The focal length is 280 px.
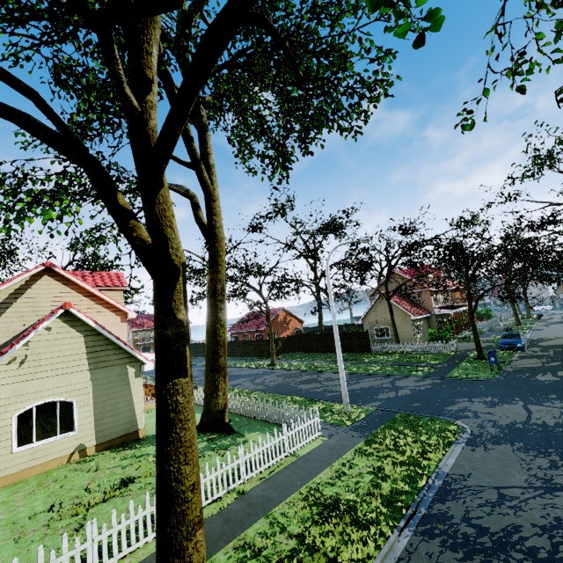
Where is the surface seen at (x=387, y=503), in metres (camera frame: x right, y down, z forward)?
(2.74, 5.74, 7.27)

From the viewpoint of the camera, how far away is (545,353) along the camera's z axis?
857 inches

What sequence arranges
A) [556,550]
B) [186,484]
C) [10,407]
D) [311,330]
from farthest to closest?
[311,330] → [10,407] → [556,550] → [186,484]

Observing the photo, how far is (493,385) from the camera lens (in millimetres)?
15562

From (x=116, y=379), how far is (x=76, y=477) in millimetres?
3953

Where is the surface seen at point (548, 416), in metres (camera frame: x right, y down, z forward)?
(10.50, 5.31, 11.07)

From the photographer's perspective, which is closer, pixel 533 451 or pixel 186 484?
pixel 186 484

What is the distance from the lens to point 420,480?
26.3 feet

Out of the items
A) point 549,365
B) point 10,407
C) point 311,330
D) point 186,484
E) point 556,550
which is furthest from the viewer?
point 311,330

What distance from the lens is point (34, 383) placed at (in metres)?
11.3

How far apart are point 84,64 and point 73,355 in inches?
435

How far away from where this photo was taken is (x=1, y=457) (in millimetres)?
10320

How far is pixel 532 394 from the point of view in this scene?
534 inches

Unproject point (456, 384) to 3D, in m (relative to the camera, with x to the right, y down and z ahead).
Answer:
(10.26, 6.08, 16.55)

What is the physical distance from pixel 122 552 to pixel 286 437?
5471 mm

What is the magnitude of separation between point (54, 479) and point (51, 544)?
4.26 meters

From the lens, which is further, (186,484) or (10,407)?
(10,407)

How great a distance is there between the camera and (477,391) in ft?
48.9

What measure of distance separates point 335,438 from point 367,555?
5620mm

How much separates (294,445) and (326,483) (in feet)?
7.66

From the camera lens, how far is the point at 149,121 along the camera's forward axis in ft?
18.3

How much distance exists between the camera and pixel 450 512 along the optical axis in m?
6.73

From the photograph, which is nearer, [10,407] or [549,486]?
[549,486]
